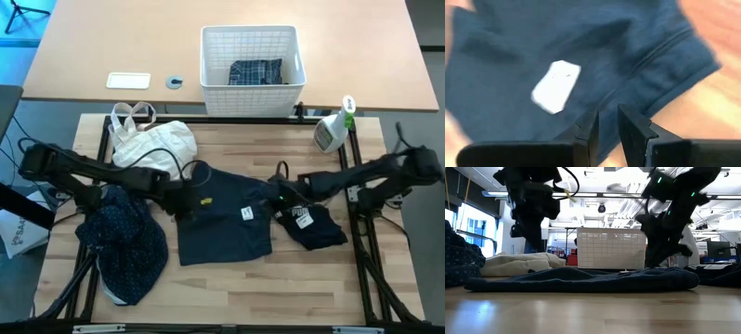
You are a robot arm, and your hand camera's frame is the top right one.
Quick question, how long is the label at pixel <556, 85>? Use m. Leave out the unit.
0.063

